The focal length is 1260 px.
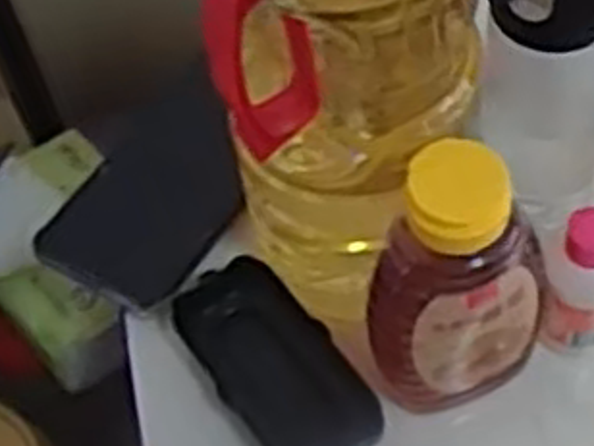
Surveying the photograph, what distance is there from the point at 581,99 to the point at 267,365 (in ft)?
0.653

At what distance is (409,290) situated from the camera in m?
0.509

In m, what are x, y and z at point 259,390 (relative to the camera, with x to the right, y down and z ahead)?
(-0.017, 0.081, 0.626)

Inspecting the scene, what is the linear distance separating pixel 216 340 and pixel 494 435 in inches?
5.62

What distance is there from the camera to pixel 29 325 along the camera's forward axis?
73.9cm

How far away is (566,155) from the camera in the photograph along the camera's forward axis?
594 millimetres

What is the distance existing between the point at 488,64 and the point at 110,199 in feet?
0.676

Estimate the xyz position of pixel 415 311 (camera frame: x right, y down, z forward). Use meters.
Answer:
(0.048, 0.036, 0.513)

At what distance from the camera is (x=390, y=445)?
575 mm

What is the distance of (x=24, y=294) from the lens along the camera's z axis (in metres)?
0.737

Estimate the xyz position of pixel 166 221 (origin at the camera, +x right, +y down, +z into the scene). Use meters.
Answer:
(-0.064, -0.001, 0.639)

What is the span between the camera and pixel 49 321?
28.94 inches

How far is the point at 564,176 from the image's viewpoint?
603 mm

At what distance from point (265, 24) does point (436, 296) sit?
15.6cm

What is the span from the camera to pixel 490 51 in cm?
54.5

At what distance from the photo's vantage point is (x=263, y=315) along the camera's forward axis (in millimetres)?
618

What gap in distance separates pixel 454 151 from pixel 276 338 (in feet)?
0.587
